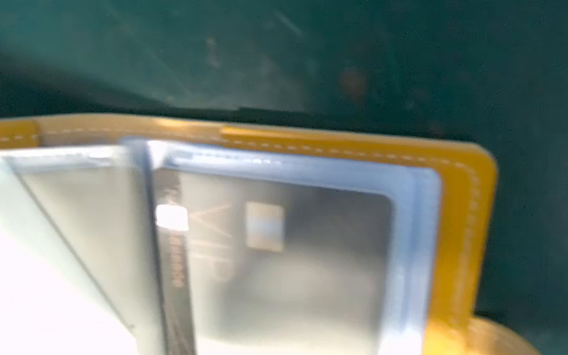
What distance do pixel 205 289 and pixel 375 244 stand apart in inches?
1.62

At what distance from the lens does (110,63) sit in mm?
101

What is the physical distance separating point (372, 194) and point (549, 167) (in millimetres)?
38

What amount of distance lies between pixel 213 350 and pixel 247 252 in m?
0.028

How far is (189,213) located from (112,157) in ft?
0.064

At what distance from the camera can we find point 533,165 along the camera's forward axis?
0.088 metres

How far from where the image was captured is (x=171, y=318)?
4.25 inches

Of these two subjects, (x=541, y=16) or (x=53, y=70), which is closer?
(x=541, y=16)

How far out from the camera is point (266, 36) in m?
0.091

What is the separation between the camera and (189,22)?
0.094m

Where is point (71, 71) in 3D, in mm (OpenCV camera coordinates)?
(-50, -24, 104)

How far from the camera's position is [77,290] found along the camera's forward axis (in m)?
0.102

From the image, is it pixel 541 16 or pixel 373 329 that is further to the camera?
pixel 373 329

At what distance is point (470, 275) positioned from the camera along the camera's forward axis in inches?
3.55

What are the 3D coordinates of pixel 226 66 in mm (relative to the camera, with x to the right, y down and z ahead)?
(-13, -23, 95)

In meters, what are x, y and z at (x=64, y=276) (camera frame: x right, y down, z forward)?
(-0.049, 0.020, 0.100)

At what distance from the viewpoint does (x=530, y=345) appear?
0.103 meters

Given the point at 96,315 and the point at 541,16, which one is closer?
the point at 541,16

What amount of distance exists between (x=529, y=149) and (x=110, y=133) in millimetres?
90

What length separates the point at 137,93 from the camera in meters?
0.103
